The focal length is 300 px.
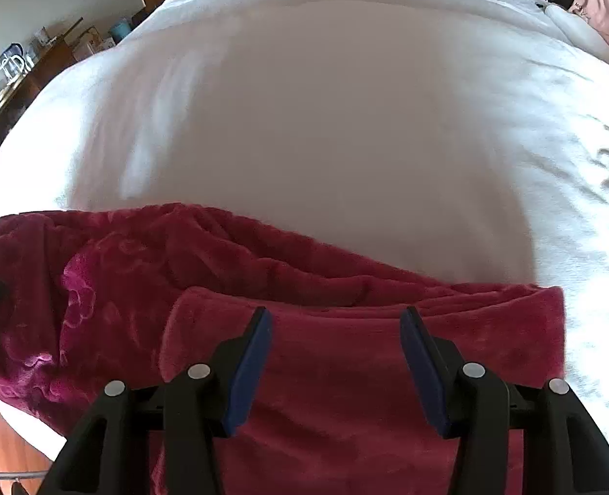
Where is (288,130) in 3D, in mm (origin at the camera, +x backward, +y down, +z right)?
(-270, -110, -17)

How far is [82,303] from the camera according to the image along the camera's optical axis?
0.23m

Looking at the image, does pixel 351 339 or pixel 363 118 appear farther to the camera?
pixel 363 118

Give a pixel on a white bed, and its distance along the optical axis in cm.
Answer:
[337,114], 26.8 cm

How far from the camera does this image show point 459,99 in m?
0.26

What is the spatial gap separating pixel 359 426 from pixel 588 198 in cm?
29.7

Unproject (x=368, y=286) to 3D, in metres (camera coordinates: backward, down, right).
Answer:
(-0.195, 0.026, 0.042)

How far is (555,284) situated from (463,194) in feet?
0.37

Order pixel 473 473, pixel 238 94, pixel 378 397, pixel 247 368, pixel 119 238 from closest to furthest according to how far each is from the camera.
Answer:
pixel 473 473 → pixel 247 368 → pixel 378 397 → pixel 119 238 → pixel 238 94

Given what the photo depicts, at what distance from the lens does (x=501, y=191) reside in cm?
21.6

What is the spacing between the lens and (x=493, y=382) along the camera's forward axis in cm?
6.6

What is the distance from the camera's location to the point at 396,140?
249 mm

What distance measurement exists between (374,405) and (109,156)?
385mm

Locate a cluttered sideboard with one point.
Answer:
[16,85]

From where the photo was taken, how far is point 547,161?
219 mm

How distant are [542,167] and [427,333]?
24.9cm

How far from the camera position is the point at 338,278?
0.661ft

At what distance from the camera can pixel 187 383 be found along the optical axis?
76mm

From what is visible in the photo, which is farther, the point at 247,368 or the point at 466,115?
the point at 466,115
